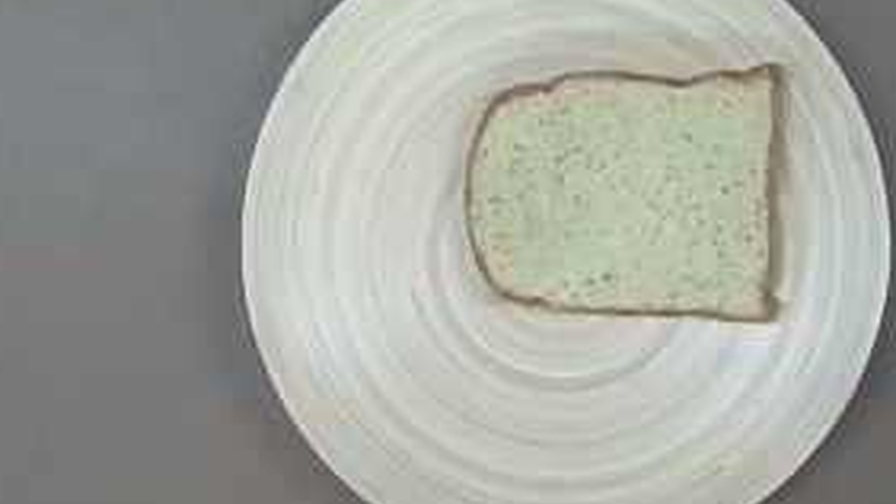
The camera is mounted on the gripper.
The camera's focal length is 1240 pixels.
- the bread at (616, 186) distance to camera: 58.3 cm.
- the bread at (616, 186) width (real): 14.4 cm.
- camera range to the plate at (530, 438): 62.5 cm.
